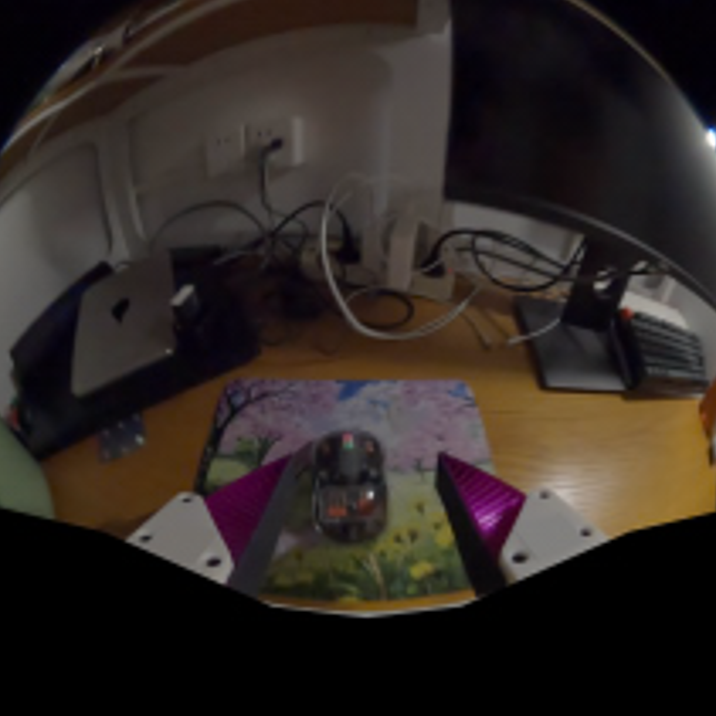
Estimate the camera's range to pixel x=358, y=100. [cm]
Roughly 32.7 centimetres from the viewpoint.
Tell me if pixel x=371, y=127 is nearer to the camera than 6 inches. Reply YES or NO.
NO.
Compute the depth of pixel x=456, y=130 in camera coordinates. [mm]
About 164 millimetres.
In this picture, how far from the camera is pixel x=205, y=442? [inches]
About 9.8 inches from the camera.
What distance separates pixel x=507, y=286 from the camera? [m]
The camera is 0.392 metres from pixel x=507, y=286.
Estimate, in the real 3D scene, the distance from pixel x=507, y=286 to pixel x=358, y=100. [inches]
Best guess: 14.8 inches.
